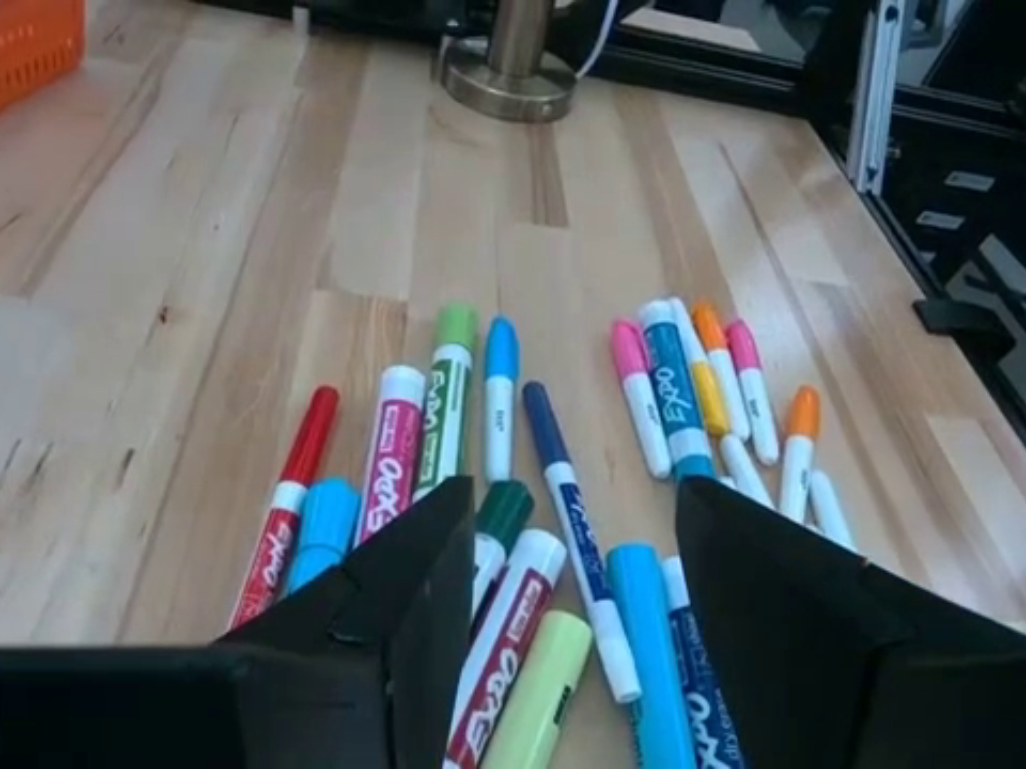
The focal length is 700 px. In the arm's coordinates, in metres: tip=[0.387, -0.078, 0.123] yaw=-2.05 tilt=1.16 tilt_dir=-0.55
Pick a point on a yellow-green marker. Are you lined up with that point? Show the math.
Yellow-green marker: at (550, 673)
Where the gripper would land, going straight down: below the picture
Offset right in the picture: about 0.018 m
Offset up in the picture: about 0.025 m
Picture right, in the arm's axes = (cos(yaw), sin(yaw)) = (cos(-2.05), sin(-2.05)) = (-0.461, -0.887)
Picture up, in the arm's axes = (-sin(yaw), cos(yaw)) = (0.887, -0.461)
Move = offset right * picture right + offset up * picture up = 0.018 * (-0.461, -0.887) + 0.025 * (0.887, -0.461) = (0.014, -0.027) m
Target = tip + move = (0.387, -0.078) + (0.014, -0.027) = (0.401, -0.105) m
Length of the move = sqrt(0.014^2 + (-0.027)^2) = 0.030 m
Lined up (within 0.02 m)? 0.030 >= 0.02, so no
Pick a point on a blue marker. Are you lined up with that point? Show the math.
Blue marker: at (612, 644)
Where the gripper would land, going straight down: below the picture
Offset right in the picture: about 0.038 m
Offset up in the picture: about 0.037 m
Picture right, in the arm's axes = (cos(yaw), sin(yaw)) = (cos(-2.05), sin(-2.05)) = (-0.461, -0.887)
Picture up, in the arm's axes = (-sin(yaw), cos(yaw)) = (0.887, -0.461)
Move = offset right * picture right + offset up * picture up = 0.038 * (-0.461, -0.887) + 0.037 * (0.887, -0.461) = (0.015, -0.051) m
Target = tip + move = (0.387, -0.078) + (0.015, -0.051) = (0.402, -0.129) m
Length of the move = sqrt(0.015^2 + (-0.051)^2) = 0.053 m
Lined up (within 0.02 m)? 0.053 >= 0.02, so no
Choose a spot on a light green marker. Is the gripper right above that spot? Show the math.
Light green marker: at (456, 332)
Where the gripper would land, going straight down: below the picture
Offset right in the picture: about -0.021 m
Offset up in the picture: about 0.171 m
Picture right, in the arm's axes = (cos(yaw), sin(yaw)) = (cos(-2.05), sin(-2.05)) = (-0.461, -0.887)
Picture up, in the arm's axes = (-sin(yaw), cos(yaw)) = (0.887, -0.461)
Move = offset right * picture right + offset up * picture up = -0.021 * (-0.461, -0.887) + 0.171 * (0.887, -0.461) = (0.161, -0.060) m
Target = tip + move = (0.387, -0.078) + (0.161, -0.060) = (0.548, -0.138) m
Length of the move = sqrt(0.161^2 + (-0.060)^2) = 0.172 m
Lined up (within 0.02 m)? 0.172 >= 0.02, so no
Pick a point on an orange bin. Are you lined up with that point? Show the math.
Orange bin: at (13, 45)
Where the gripper would land, going straight down: below the picture
Offset right in the picture: about -0.265 m
Offset up in the picture: about 0.315 m
Picture right, in the arm's axes = (cos(yaw), sin(yaw)) = (cos(-2.05), sin(-2.05)) = (-0.461, -0.887)
Picture up, in the arm's axes = (-sin(yaw), cos(yaw)) = (0.887, -0.461)
Move = offset right * picture right + offset up * picture up = -0.265 * (-0.461, -0.887) + 0.315 * (0.887, -0.461) = (0.402, 0.090) m
Target = tip + move = (0.387, -0.078) + (0.402, 0.090) = (0.789, 0.012) m
Length of the move = sqrt(0.402^2 + 0.090^2) = 0.412 m
Lined up (within 0.02 m)? 0.412 >= 0.02, so no
